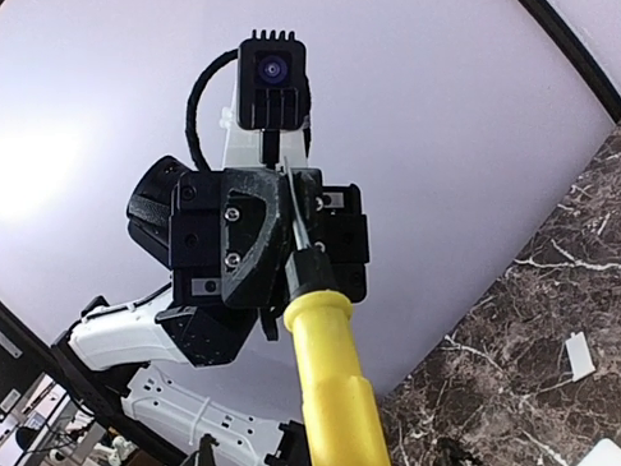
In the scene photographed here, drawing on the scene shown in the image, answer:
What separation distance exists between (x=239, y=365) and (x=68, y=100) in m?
0.50

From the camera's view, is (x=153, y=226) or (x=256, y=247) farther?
(x=153, y=226)

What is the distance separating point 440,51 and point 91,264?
644mm

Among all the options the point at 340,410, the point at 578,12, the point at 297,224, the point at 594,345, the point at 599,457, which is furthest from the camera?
the point at 578,12

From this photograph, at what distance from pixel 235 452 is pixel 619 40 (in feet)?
2.68

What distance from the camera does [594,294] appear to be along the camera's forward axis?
436mm

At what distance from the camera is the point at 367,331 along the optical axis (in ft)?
2.23

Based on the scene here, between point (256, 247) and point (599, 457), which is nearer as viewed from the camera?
point (256, 247)

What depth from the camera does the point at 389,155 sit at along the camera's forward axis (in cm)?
64.6

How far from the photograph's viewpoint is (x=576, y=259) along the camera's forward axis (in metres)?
0.50

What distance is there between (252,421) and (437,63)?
57.9 cm

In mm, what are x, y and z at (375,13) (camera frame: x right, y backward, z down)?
(98, -618, -342)

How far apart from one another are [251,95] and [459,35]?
1.817ft

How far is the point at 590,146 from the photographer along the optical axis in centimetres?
67.2

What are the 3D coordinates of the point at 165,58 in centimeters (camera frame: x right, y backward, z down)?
(-21.8, -60.0, -26.4)

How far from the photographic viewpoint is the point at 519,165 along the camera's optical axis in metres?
0.67

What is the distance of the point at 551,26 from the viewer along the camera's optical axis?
623mm

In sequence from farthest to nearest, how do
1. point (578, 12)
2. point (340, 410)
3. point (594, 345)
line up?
1. point (578, 12)
2. point (594, 345)
3. point (340, 410)

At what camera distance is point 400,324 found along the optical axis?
0.68m

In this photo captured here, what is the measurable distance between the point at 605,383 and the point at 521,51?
21.78 inches

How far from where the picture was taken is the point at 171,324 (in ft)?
1.10

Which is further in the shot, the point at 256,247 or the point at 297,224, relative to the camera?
the point at 256,247

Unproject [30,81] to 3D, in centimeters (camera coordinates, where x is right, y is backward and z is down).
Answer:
(-45.3, -58.1, -25.0)
